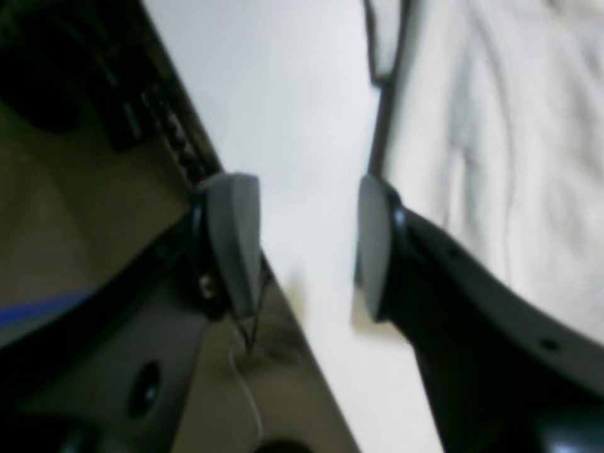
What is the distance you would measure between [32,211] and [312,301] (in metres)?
1.001

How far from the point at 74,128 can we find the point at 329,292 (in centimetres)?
99.1

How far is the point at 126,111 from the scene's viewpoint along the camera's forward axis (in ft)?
2.944

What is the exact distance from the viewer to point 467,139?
0.159 meters

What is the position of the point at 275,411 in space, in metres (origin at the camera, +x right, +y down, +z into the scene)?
(-0.067, 0.480, 0.892)

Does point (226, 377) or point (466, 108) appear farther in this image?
point (226, 377)

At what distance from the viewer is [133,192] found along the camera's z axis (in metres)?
0.895

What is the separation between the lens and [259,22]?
16.0cm

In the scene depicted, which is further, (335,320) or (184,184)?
(184,184)

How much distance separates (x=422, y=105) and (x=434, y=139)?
0.055 feet

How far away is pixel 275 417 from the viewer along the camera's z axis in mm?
892

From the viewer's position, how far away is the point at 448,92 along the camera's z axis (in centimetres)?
16.0

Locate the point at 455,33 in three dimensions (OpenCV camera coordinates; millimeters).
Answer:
(72, -90, 159)

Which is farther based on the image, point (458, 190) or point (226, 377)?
point (226, 377)

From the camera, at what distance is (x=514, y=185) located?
15.8 cm

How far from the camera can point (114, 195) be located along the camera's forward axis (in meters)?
0.893

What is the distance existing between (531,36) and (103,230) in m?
0.956

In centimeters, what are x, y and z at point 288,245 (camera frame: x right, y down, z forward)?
(-0.6, 0.9, 15.8)

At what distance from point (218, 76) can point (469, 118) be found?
118 millimetres

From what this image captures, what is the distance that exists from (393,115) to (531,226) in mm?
82

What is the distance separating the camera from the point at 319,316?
0.517 ft
